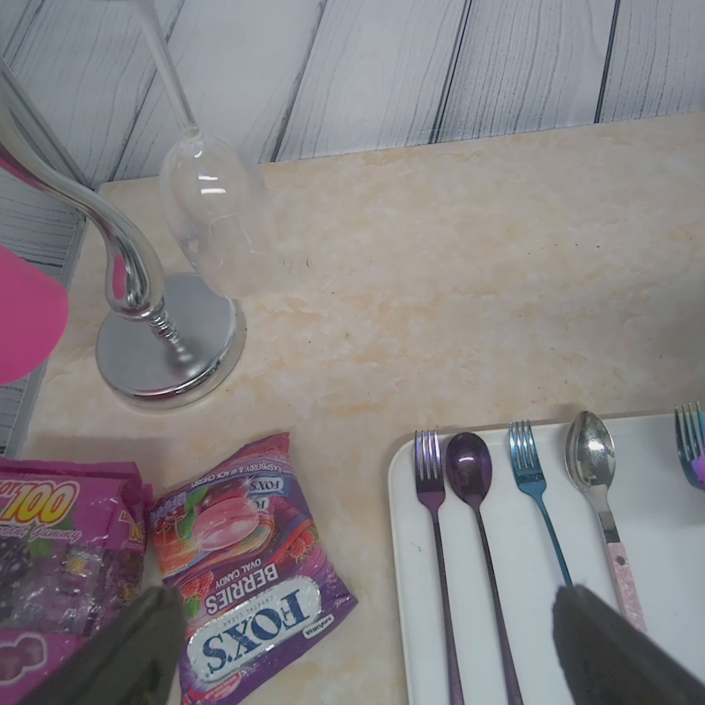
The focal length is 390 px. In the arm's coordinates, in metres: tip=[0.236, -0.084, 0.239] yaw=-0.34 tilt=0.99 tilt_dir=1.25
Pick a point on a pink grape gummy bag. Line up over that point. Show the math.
Pink grape gummy bag: pixel (21, 550)
Going straight down, the gripper lands at: (360, 606)
Offset right in the image ≈ -0.229 m
Offset up in the image ≈ 0.030 m
Image right, in the arm's axes = (cos(yaw), sin(yaw)) = (cos(-0.34), sin(-0.34)) = (0.943, -0.333)
Image up, in the arm's axes = (-sin(yaw), cos(yaw)) = (0.333, 0.943)
Move = offset right × image right + offset up × image up = -0.229 × (0.943, -0.333) + 0.030 × (0.333, 0.943) = (-0.206, 0.105) m
Target = tip + move = (0.236, -0.084) + (-0.206, 0.105) = (0.030, 0.021) m
Distance to move = √((-0.206)² + 0.105²) = 0.231 m
Lined up before moving (within 0.02 m)? 0.231 ≥ 0.02, so no
